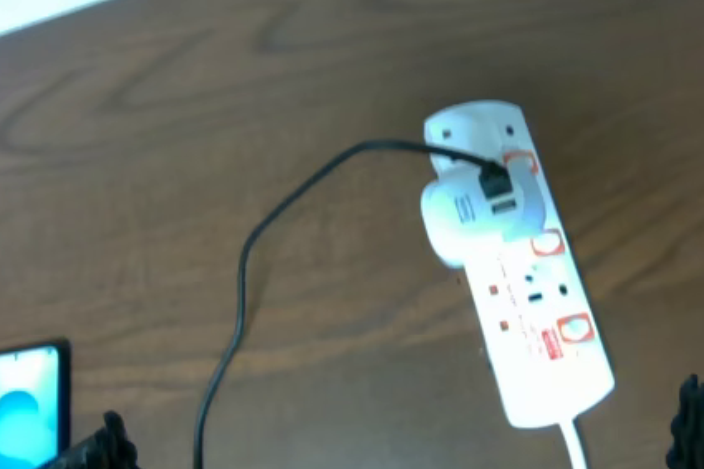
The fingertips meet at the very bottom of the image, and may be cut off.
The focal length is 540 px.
Prompt: What lateral correction lines the TCP up with the white adapter at [501, 239]? Give it in cm.
Response: Right: 6.2 cm.

Prompt: What left-right shift would put the TCP in line with the phone? Give it in cm.
Response: Left: 26.4 cm.

Prompt: find the forward offset of the white adapter at [501, 239] from the fingertips along the gripper's pointing direction
Give it in cm.
Response: 20.8 cm.

